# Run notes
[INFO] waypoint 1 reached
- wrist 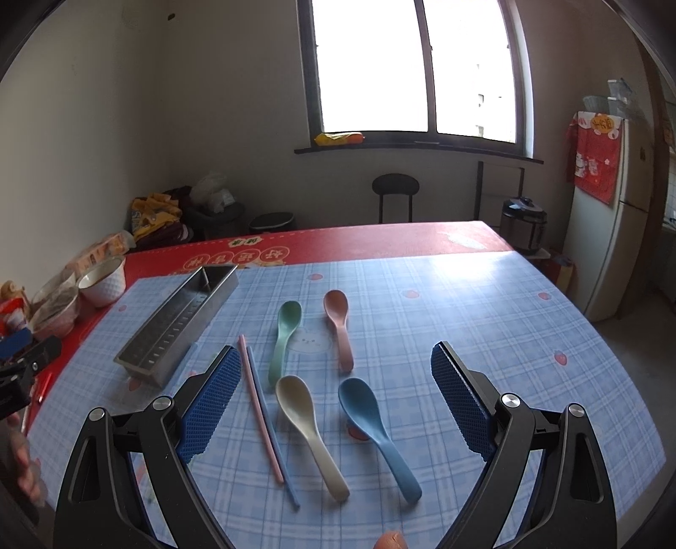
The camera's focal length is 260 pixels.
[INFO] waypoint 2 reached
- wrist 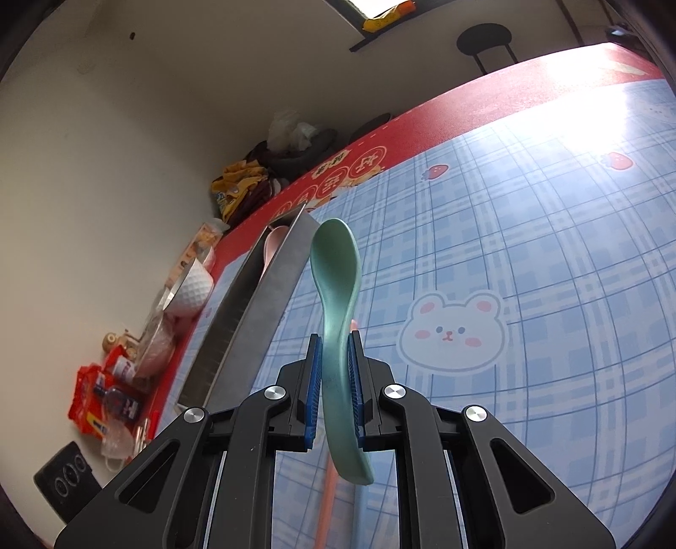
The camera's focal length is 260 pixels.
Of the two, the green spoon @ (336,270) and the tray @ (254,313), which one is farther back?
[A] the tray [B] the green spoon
A
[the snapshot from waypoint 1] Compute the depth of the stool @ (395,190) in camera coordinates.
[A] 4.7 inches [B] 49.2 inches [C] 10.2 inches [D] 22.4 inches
B
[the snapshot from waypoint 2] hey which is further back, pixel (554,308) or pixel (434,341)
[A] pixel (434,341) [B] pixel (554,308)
A
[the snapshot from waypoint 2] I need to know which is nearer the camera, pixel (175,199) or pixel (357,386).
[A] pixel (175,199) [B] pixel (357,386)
B
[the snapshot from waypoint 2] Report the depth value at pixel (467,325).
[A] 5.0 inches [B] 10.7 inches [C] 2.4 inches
A
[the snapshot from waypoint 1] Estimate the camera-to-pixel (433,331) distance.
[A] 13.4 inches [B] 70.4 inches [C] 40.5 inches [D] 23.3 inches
A
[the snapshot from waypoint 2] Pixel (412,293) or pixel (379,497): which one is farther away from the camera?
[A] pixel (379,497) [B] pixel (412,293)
B
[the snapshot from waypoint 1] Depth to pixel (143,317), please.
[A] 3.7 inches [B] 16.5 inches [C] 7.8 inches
B
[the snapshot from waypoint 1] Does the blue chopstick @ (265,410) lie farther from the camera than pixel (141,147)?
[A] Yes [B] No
B
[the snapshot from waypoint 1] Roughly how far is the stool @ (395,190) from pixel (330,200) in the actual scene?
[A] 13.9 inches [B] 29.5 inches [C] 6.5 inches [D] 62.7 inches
A
